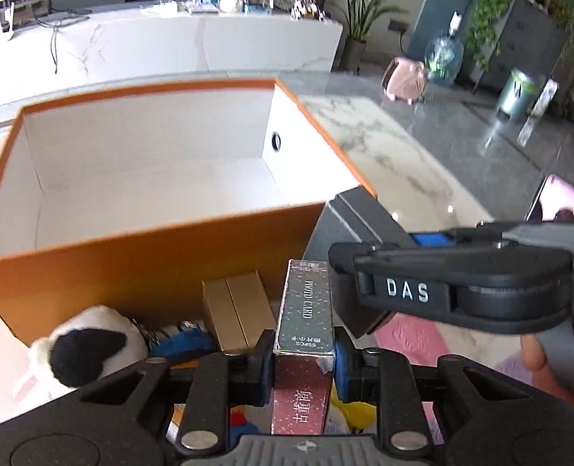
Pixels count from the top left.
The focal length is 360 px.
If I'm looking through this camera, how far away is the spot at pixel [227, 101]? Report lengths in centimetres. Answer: The depth is 38.3 centimetres.
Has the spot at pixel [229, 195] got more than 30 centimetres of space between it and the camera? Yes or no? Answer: yes
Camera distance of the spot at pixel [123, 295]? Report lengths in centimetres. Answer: 22.4 centimetres.
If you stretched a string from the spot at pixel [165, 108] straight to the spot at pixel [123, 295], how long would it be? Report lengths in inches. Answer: roughly 8.7 inches
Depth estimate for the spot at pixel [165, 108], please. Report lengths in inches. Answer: Depth: 14.0 inches.
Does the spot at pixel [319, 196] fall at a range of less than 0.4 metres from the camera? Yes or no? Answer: yes
